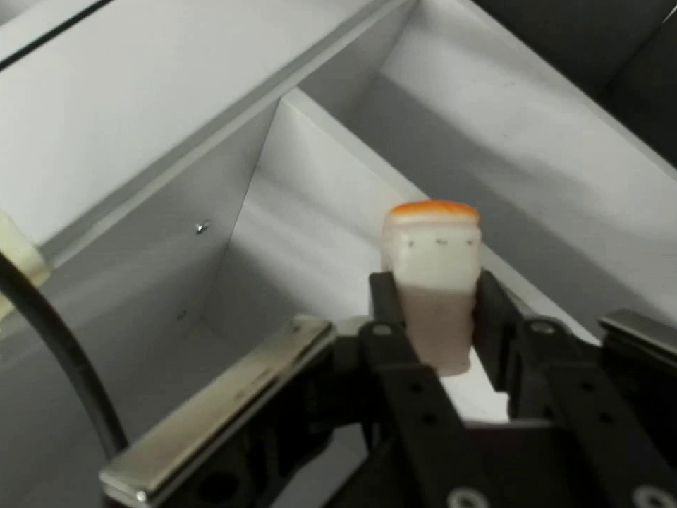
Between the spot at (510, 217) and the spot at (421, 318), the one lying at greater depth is the spot at (510, 217).
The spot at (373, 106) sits 12.0 inches from the camera.
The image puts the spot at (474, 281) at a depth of 6.3 inches.
